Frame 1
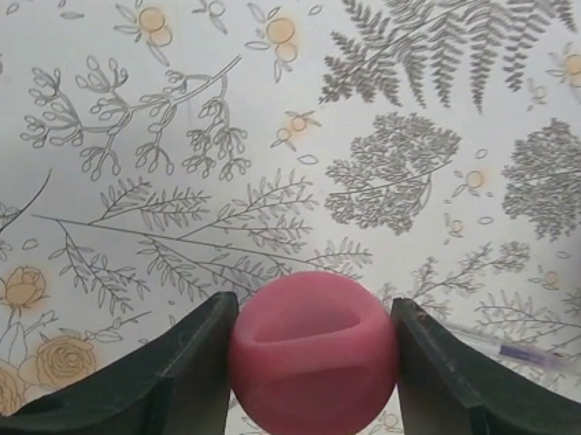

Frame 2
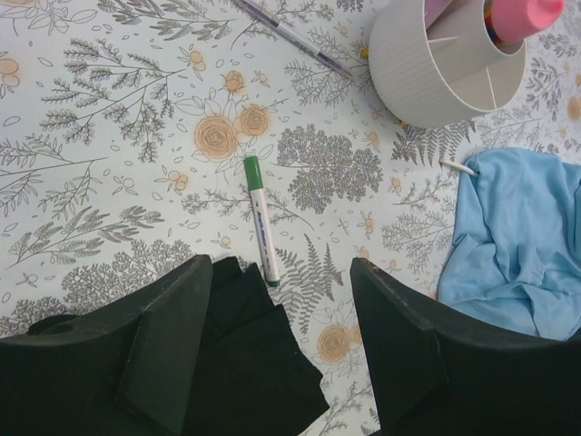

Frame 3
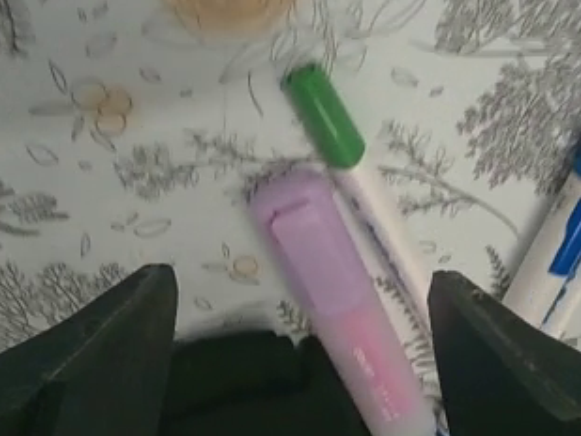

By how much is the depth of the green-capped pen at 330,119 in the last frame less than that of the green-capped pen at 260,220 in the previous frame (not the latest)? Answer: 120 millimetres
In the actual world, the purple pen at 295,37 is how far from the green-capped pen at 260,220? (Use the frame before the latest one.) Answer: 183 millimetres
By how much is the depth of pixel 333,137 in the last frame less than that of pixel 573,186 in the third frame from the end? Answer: 74 millimetres
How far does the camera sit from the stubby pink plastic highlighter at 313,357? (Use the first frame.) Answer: 118 millimetres
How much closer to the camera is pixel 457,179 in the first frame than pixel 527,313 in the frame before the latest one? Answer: 177 millimetres
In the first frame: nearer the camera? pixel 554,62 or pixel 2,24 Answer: pixel 2,24
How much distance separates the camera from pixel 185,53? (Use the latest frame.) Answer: 201 millimetres
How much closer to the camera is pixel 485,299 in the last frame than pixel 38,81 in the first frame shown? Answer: 119 millimetres
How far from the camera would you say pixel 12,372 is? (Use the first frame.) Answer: 251 millimetres
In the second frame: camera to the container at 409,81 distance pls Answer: 336 millimetres
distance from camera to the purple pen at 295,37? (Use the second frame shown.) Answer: 347 millimetres
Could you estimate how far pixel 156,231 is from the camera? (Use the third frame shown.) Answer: 226 millimetres
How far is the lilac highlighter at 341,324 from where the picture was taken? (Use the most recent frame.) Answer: 235 millimetres
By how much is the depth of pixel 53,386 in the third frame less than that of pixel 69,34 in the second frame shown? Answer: 183 millimetres
